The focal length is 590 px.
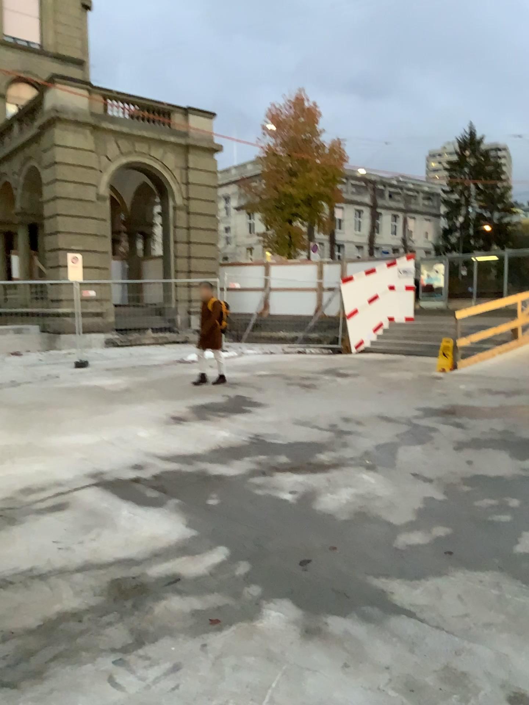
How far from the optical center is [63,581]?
314cm

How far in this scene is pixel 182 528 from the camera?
3807 millimetres

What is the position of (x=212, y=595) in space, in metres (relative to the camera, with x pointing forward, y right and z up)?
(2.94, -0.26, -1.26)

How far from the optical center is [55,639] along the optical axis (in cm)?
262

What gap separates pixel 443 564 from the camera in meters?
3.19

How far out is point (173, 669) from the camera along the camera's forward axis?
7.84ft

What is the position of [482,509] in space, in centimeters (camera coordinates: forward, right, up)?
(399, 149, -112)

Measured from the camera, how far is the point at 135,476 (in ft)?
16.2

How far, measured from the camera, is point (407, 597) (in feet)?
9.36

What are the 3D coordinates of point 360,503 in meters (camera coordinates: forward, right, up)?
(4.17, 0.69, -1.13)

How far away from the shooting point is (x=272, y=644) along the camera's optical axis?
253 centimetres

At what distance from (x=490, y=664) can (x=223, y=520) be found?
1.98 meters

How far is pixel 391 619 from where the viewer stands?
2.67m

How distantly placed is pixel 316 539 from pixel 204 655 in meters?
1.25
